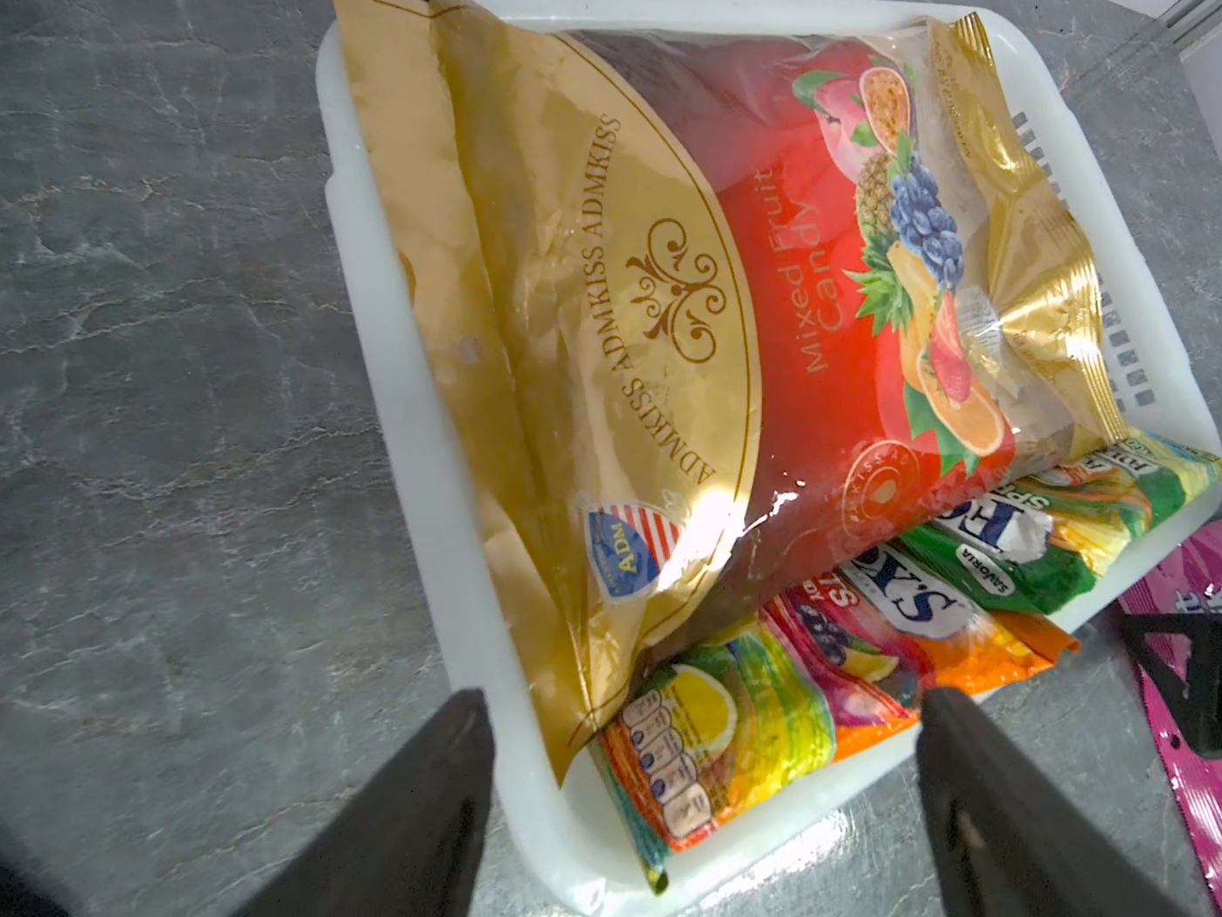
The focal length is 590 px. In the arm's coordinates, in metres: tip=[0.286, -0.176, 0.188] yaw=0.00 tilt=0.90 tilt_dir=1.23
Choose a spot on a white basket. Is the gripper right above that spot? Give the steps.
White basket: at (565, 823)
Going straight down, the gripper lands at: (584, 677)
Error right in the picture ~ -0.005 m
Error up in the picture ~ -0.029 m
Picture right, in the arm's axes = (cos(yaw), sin(yaw)) = (cos(0.00), sin(0.00)) = (1.000, 0.000)
Picture up, in the arm's axes = (-sin(yaw), cos(yaw)) = (0.000, 1.000)
Move = error right * picture right + error up * picture up = -0.005 * (1.000, 0.000) + (-0.029) * (0.000, 1.000) = (-0.005, -0.029) m
Target = tip + move = (0.286, -0.176) + (-0.005, -0.029) = (0.281, -0.205) m
Distance to move = sqrt((-0.005)**2 + (-0.029)**2) = 0.029 m
Lined up (within 0.02 m)? 0.029 >= 0.02, so no
